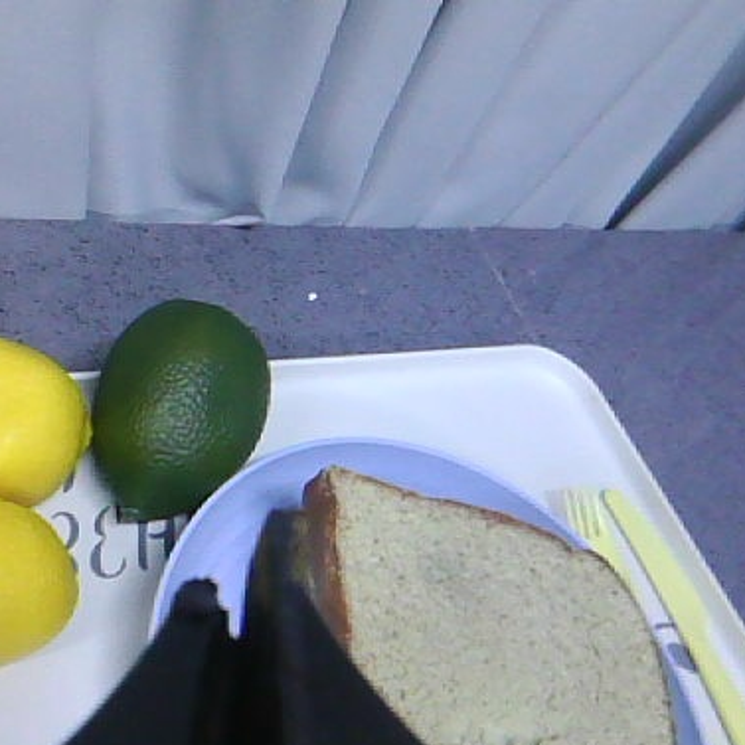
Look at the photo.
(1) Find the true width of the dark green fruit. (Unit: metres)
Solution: 0.063 m
